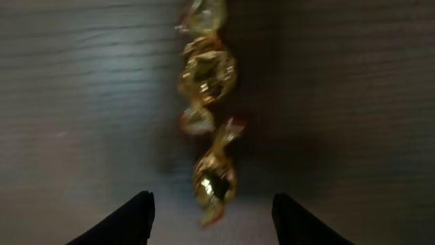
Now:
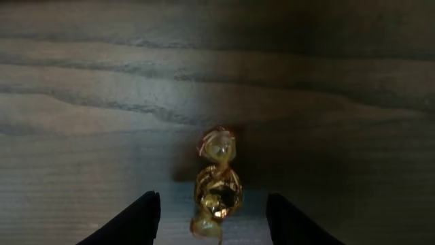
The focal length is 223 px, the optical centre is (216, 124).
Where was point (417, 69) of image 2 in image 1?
out of view
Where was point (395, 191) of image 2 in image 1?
[394, 73]
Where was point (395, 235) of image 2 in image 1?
[390, 123]
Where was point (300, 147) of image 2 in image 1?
[298, 21]
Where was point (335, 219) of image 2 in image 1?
[332, 109]
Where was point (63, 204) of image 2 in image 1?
[19, 107]
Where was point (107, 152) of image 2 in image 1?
[69, 33]
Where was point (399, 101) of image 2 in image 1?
out of view
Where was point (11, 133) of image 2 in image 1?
out of view
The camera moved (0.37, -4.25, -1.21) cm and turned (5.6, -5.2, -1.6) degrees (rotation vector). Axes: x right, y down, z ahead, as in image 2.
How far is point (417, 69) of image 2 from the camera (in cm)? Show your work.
In image 1: out of view, so can't triangulate
Depth: about 9.2 cm
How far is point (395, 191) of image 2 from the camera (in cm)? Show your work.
In image 1: (394, 73)
Lens distortion: small
With the camera's turn undone = (394, 73) rotated by (-5.6, 5.2, 1.6) degrees = (427, 98)
Parallax in y = 98 - 191 = -93 px
Pixels from centre = 98 - 124 = -26 px
Depth = (focal length * move down - pixels from centre * move ahead) / parallax = (223 * (-4.25) - (-26) * (-1.21)) / (-93) = (-947.75 - 31.46) / (-93) = -979.21 / (-93) = 10.5 cm
